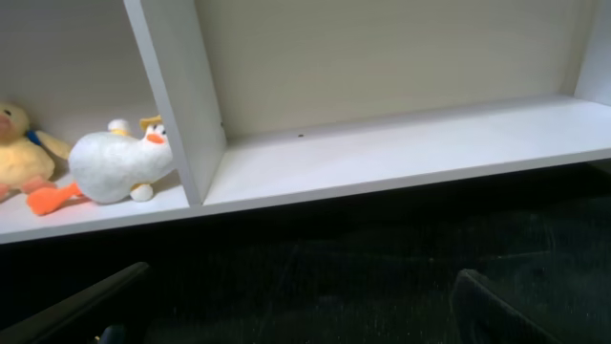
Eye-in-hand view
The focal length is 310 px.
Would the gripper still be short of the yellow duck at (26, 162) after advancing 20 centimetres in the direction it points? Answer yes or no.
Yes

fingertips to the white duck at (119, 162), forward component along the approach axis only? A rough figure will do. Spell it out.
Twenty-one centimetres

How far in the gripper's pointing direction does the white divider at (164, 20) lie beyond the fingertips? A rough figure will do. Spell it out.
Twenty-four centimetres

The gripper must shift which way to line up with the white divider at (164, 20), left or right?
Left

